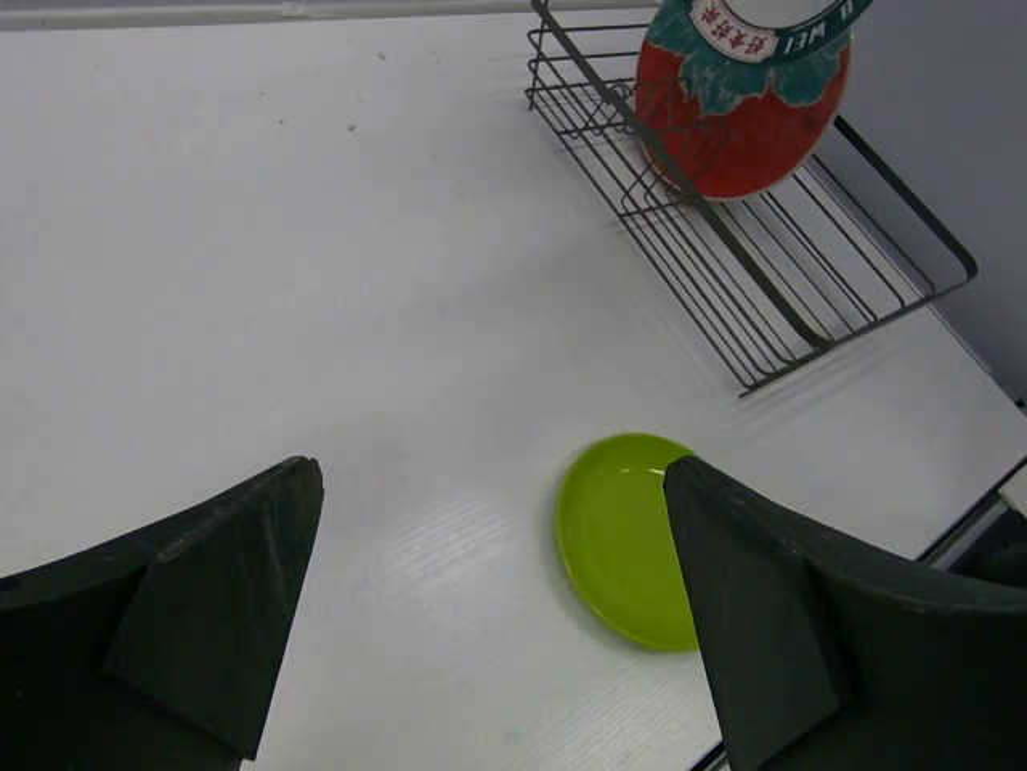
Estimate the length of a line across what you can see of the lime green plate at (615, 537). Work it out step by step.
Actual size ≈ 13.9 cm
Edges: (622, 436), (629, 638)
Size in pixels = √((629 − 622)² + (638 − 436)²) = 202 px
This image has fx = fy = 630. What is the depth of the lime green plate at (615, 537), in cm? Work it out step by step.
Distance from the camera = focal length × actual size ÷ size in pixels = 630 × 13.9 ÷ 202 = 43.4 cm
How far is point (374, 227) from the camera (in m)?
0.496
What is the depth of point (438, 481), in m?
0.412
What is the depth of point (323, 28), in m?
0.597
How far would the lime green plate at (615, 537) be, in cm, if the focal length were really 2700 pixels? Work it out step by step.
Distance from the camera = focal length × actual size ÷ size in pixels = 2700 × 13.9 ÷ 202 = 185.8 cm
